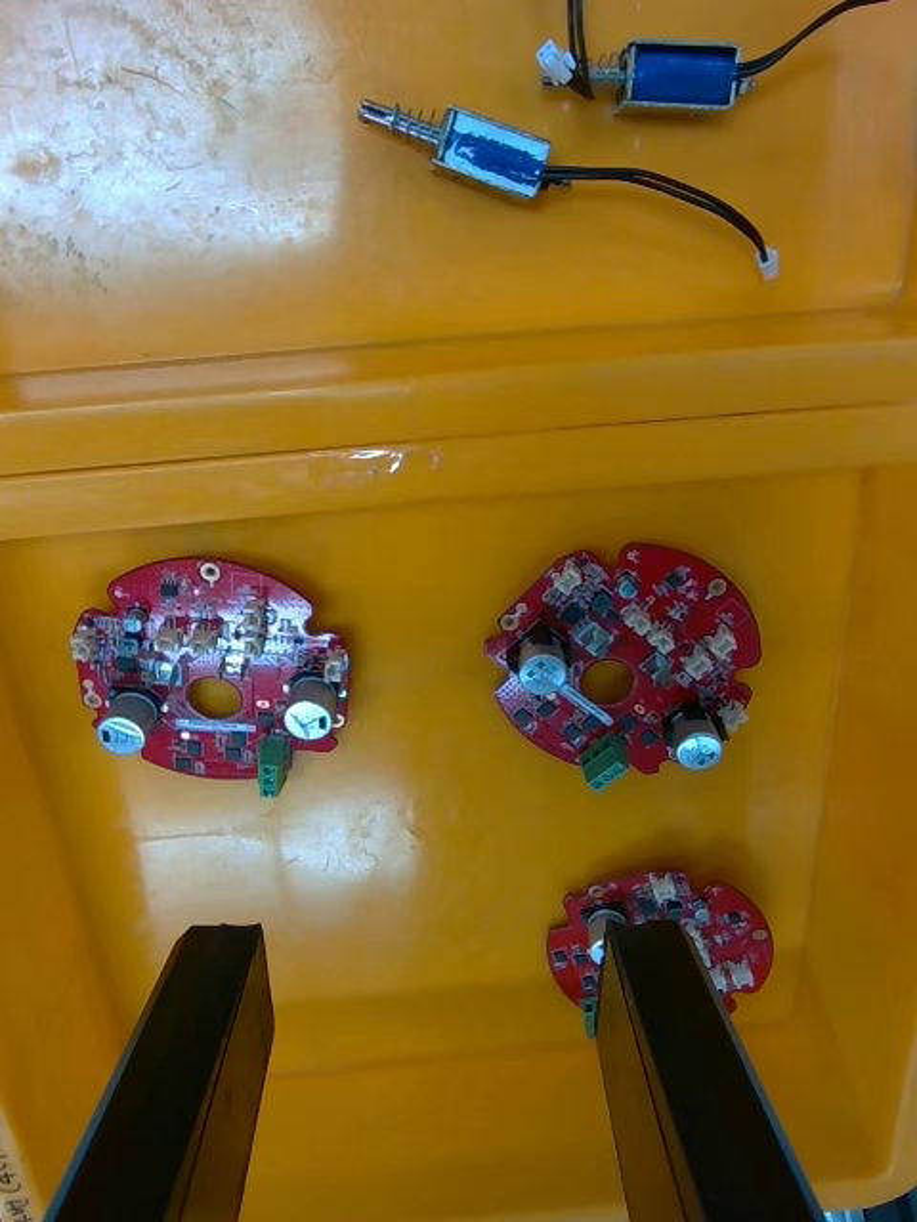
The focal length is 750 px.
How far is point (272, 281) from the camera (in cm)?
22.2
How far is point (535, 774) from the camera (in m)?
0.28
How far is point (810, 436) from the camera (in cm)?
18.0
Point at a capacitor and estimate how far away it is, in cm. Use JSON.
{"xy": [128, 722], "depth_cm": 24.4}
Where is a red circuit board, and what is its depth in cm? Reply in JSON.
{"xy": [677, 631], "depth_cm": 25.3}
